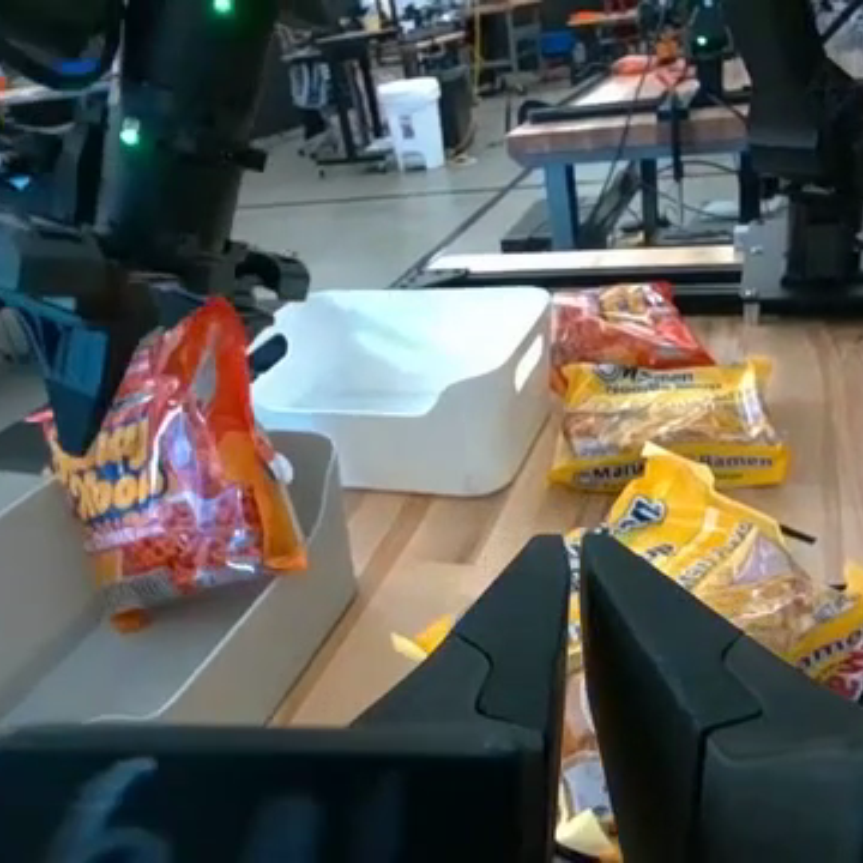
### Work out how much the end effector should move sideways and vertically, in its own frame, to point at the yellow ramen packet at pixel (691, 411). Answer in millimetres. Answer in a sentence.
The in-plane displacement from the gripper axis to the yellow ramen packet at pixel (691, 411) amounts to 92 millimetres to the right and 80 millimetres down.

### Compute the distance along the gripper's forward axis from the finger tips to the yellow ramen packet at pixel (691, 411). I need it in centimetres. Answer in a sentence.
Along the gripper's pointing direction, the yellow ramen packet at pixel (691, 411) lies ahead of the fingertips by 32.3 centimetres.

